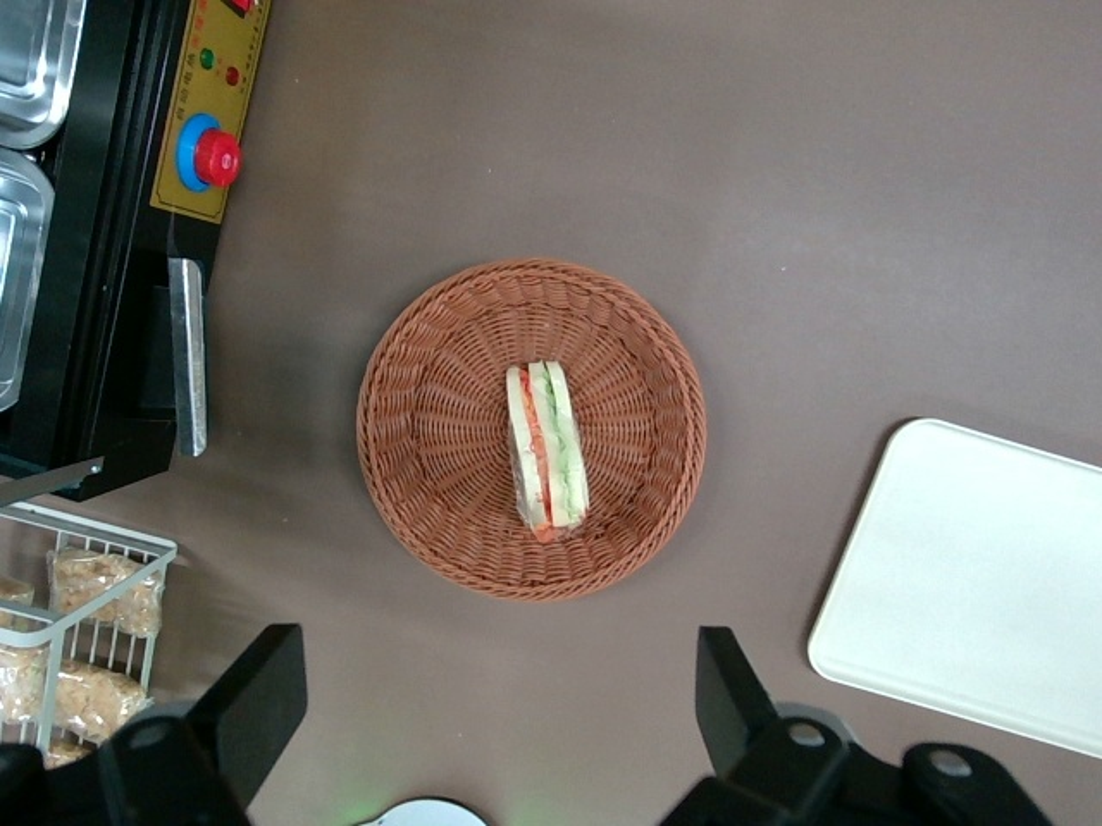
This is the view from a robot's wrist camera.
Q1. What is wider in real life, the sandwich or the basket at (422, 412)?
1) the basket 2) the sandwich
A1. 1

Q2. Which direction, right or left, would a robot push the tray at (980, 585) to get it to the sandwich?
1) left 2) right
A2. 1

Q3. The tray at (980, 585) is fixed in place; which horizontal direction should the basket at (422, 412) be shifted to reach it?
1) right 2) left
A3. 1

